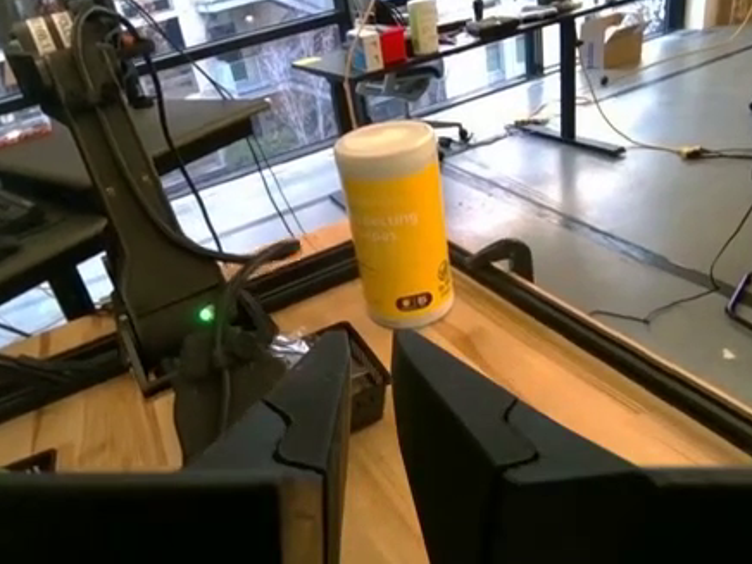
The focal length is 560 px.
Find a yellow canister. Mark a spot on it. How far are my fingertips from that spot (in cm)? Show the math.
Where the fingertips would meet: pixel (379, 349), depth ≈ 10.9 cm
Yellow canister: pixel (388, 166), depth ≈ 54.9 cm
Forward = object depth - fingertip depth = 54.9 - 10.9 = 44.0 cm
Right of the fingertips ≈ 5.2 cm
Down from the fingertips ≈ -10.4 cm
Straight-line distance = √(forward² + right² + down²) = √(44.0² + 5.2² + (-10.4)²) = 45.5 cm
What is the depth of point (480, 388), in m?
0.078
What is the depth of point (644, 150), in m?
2.953
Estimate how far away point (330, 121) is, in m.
3.828
